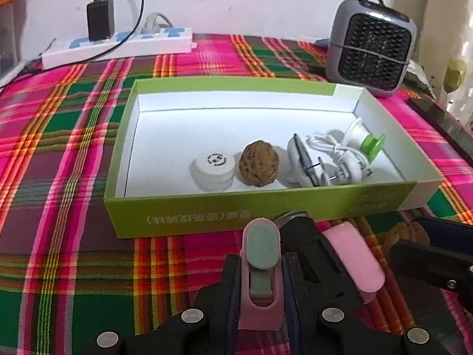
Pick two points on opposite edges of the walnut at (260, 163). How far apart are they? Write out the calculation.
True size: about 2.6 cm
Opposite edges: (240, 159), (278, 167)
Size in the image = sqrt((278 - 240)^2 + (167 - 159)^2) = 39 px
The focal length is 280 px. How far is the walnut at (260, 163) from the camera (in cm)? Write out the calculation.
Depth = focal length * true size / size in the image = 280 * 2.6 / 39 = 18.7 cm
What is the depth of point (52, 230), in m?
0.143
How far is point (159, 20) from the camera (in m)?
0.418
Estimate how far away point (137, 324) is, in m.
0.119
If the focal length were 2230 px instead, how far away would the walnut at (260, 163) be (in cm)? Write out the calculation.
Depth = focal length * true size / size in the image = 2230 * 2.6 / 39 = 148.7 cm
